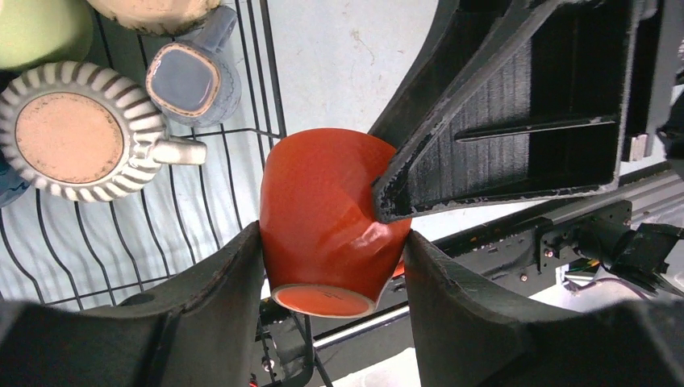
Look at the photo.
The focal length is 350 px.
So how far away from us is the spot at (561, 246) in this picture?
52.7 centimeters.
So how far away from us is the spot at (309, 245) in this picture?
11.2 centimeters.
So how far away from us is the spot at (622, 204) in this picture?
56.5 centimeters.
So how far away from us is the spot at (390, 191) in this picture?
11.2 centimeters.
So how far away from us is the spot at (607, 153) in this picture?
11.0 centimeters.
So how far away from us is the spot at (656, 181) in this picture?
59.9 centimeters.
